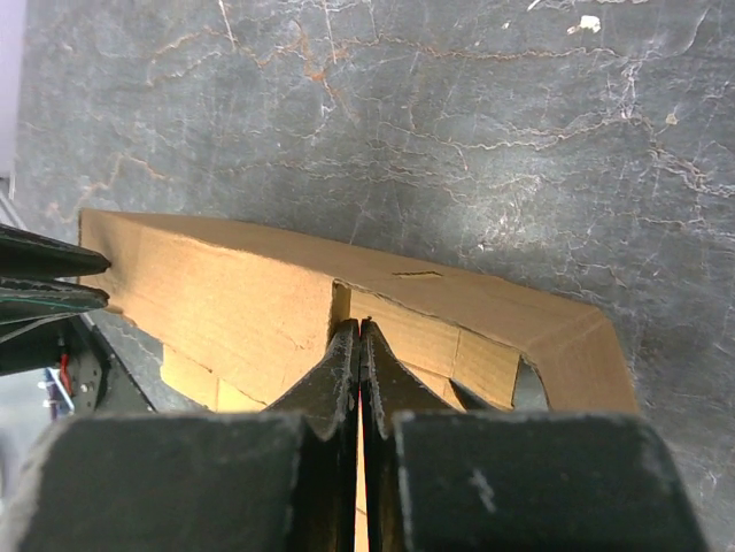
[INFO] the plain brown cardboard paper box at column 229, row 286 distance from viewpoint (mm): 156
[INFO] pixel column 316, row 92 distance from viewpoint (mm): 242
